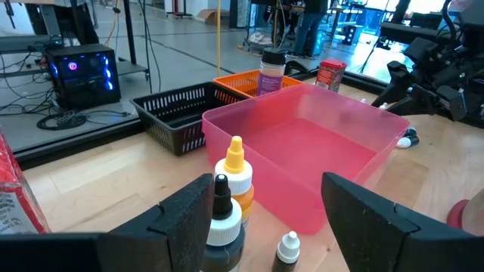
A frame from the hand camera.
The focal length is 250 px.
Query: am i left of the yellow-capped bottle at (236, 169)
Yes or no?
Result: No.
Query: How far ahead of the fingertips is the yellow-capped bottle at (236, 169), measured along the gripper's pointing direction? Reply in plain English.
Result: About 5.6 cm along the axis.
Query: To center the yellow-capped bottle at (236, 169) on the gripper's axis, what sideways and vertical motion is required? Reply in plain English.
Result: You'd move 1.6 cm to the left and 2.3 cm down.
